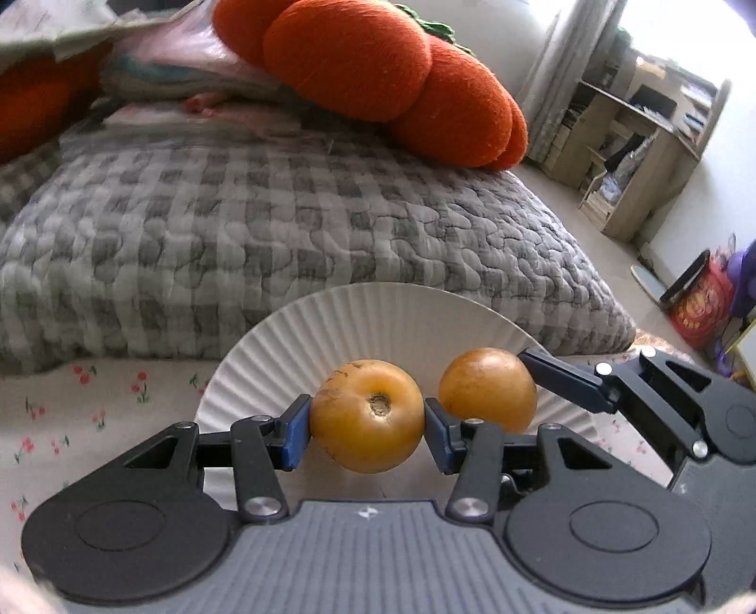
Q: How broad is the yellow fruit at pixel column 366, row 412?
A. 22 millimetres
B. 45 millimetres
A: B. 45 millimetres
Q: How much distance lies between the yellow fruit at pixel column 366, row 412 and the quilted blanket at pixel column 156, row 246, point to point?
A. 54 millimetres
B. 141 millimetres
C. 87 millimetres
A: B. 141 millimetres
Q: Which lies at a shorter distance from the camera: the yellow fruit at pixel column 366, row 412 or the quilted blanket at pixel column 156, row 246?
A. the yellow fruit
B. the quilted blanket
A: A. the yellow fruit
